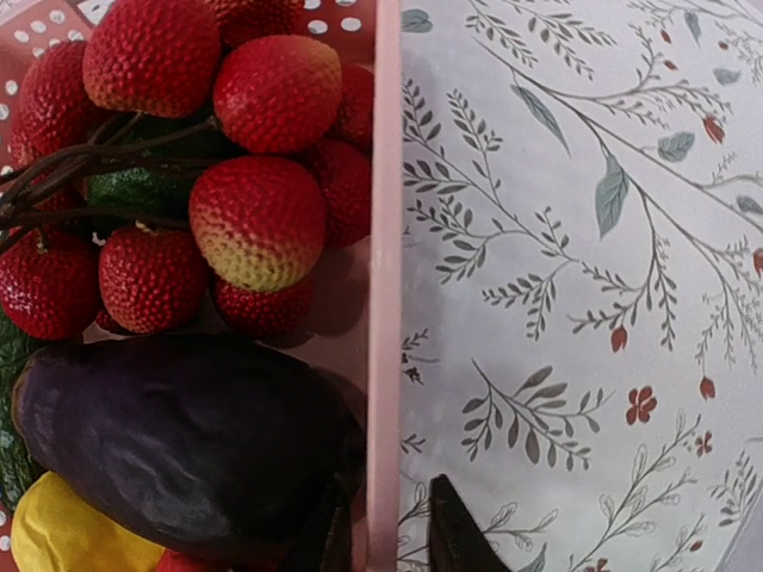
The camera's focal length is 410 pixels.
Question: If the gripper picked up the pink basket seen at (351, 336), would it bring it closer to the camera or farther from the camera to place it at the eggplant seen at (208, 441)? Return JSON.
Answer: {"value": "closer"}

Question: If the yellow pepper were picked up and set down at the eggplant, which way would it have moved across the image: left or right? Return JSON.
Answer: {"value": "right"}

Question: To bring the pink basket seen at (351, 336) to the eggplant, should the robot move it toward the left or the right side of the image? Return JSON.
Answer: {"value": "left"}

